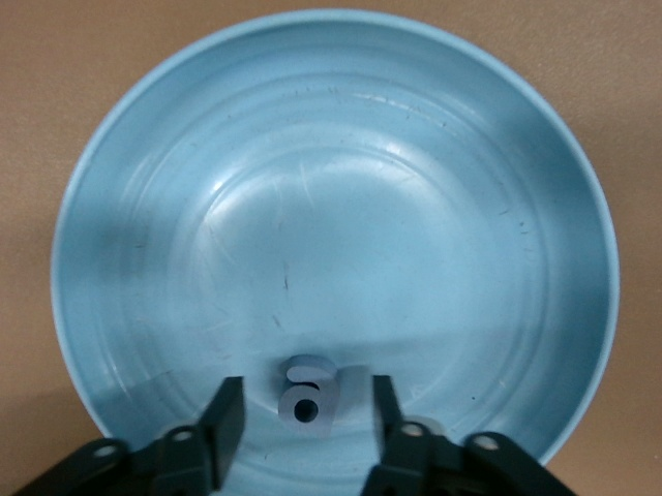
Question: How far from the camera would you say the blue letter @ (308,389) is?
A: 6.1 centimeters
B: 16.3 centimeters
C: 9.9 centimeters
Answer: B

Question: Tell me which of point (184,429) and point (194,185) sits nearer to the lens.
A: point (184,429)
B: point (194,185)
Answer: A

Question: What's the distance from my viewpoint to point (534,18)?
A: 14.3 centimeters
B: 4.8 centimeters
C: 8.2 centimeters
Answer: A

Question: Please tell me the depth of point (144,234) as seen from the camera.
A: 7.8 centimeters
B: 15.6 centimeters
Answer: B

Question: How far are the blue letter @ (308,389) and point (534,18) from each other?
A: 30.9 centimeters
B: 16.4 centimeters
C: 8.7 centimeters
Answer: B

